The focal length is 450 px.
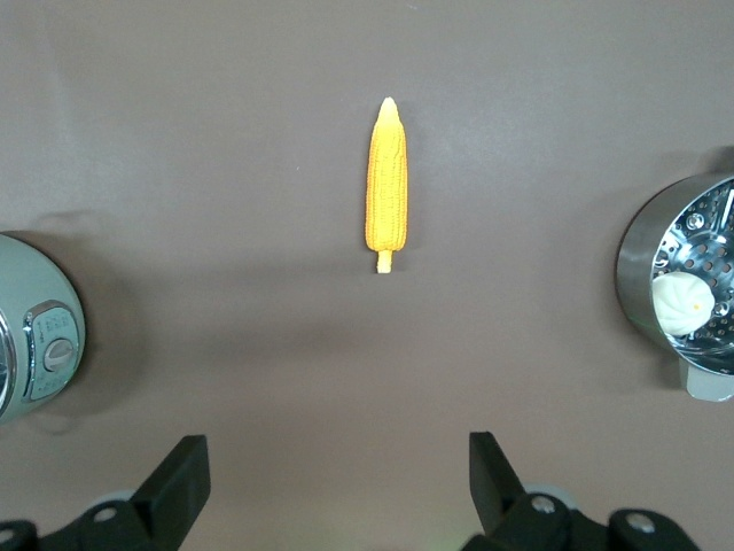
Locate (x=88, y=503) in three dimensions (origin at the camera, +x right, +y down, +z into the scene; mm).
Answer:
(-433, 348, 677)

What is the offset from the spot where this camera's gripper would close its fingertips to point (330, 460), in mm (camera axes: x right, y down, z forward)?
(-46, 207, 479)

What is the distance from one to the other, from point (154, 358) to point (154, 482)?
0.569 m

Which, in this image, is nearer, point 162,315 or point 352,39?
point 352,39

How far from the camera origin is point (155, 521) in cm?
11.3

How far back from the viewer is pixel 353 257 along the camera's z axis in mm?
585

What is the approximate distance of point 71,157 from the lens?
576 millimetres

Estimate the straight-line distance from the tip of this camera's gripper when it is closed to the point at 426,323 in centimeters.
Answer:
44.2

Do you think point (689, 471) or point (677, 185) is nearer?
point (677, 185)

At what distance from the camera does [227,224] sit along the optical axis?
58.4 centimetres

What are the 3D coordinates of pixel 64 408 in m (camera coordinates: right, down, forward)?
(-0.450, 0.193, 0.648)

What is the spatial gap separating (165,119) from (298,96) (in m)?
0.174

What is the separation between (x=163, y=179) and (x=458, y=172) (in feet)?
1.251

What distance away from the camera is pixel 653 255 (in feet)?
1.644

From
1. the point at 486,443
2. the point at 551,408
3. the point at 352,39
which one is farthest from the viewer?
the point at 551,408

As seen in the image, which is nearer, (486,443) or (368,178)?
(486,443)

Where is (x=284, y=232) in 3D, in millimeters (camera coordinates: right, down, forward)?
(-111, -59, 583)

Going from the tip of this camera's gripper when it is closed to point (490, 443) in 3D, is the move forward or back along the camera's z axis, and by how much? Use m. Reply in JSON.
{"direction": "back", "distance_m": 0.025}

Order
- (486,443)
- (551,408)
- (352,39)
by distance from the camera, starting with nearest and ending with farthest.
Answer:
1. (486,443)
2. (352,39)
3. (551,408)

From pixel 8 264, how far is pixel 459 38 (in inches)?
23.53

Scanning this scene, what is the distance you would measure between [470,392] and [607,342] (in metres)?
0.193

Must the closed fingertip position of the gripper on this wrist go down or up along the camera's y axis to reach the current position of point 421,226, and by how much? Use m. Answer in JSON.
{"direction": "up", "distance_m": 0.125}

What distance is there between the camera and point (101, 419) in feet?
2.125

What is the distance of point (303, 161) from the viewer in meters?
0.565

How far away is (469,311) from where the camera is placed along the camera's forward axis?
0.591 metres

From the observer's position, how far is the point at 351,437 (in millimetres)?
634

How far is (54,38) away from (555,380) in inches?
30.86
